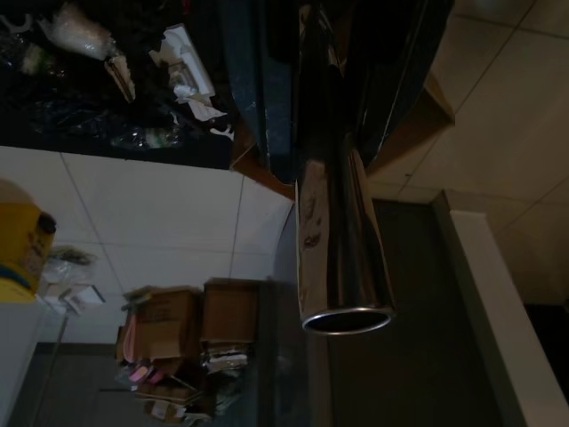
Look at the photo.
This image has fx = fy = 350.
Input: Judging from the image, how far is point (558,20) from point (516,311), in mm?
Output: Somewhere around 733 millimetres.
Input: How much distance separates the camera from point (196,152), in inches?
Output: I'd estimate 40.0 inches.
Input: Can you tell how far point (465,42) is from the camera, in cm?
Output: That's 80.7 centimetres.
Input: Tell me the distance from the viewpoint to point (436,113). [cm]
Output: Close to 79.1 centimetres.
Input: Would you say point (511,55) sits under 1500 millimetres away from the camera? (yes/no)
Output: Yes.
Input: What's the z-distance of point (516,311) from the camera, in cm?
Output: Point (516,311) sits about 98.3 centimetres away.
